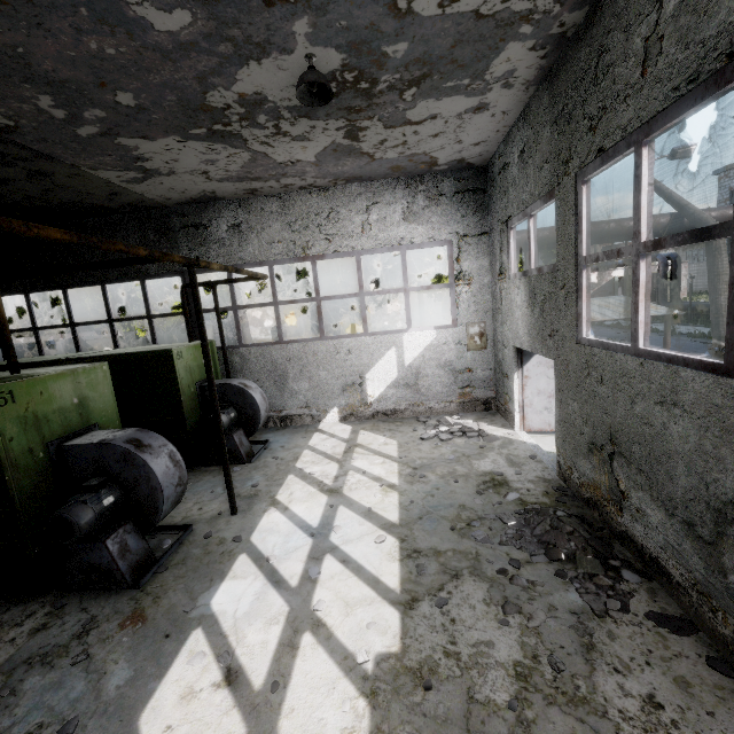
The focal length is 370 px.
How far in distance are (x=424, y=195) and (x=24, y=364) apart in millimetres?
10936

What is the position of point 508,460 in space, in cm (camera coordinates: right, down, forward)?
(299, 197, 775)

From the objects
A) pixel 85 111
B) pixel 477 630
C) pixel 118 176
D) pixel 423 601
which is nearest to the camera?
pixel 477 630

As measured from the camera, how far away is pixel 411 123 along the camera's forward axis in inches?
282

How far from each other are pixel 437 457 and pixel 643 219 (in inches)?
227

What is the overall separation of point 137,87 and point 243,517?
692 cm

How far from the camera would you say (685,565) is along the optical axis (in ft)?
12.5

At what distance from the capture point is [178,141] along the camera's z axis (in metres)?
6.94

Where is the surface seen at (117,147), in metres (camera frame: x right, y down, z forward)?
(-4.70, -4.14, 6.92)

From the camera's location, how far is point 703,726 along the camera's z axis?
2889mm

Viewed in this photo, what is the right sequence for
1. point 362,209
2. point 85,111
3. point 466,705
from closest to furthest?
point 466,705 < point 85,111 < point 362,209

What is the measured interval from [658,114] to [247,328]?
16.1 metres

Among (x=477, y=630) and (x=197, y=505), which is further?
(x=197, y=505)

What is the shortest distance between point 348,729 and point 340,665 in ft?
1.91

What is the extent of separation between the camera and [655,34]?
358 cm

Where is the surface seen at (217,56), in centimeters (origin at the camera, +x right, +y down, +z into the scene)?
(-196, -406, 481)

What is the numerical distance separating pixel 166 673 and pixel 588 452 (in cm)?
606

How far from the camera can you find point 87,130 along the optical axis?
6.23 m

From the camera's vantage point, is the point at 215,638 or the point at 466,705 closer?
the point at 466,705

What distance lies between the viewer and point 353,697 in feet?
11.0

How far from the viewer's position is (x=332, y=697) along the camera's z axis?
3385mm

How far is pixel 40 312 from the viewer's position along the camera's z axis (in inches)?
877

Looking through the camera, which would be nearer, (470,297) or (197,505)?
(197,505)
